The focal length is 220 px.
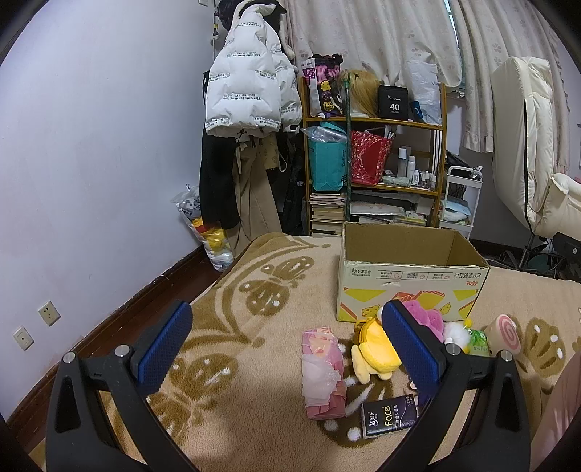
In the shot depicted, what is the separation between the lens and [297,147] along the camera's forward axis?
1185mm

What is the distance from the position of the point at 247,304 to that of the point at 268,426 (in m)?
0.232

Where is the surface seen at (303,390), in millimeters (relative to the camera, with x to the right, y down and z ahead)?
(20, 187, 225)

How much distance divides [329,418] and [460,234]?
0.389m

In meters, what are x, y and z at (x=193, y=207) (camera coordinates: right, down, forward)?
(-0.463, -0.143, 1.034)

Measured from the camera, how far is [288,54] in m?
0.925

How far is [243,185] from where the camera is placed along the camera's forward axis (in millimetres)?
1068

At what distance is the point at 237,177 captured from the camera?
3.372 feet

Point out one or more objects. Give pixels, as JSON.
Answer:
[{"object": "pale lilac wall", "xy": [90, 145]}]

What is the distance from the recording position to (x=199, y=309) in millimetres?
394

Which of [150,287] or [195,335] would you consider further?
[150,287]

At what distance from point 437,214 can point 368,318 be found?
916mm

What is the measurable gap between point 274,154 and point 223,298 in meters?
0.858

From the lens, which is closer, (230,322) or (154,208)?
(230,322)

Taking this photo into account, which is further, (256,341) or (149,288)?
(149,288)

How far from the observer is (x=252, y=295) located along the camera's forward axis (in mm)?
421

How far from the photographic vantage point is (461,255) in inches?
13.01

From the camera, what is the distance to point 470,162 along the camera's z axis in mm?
945
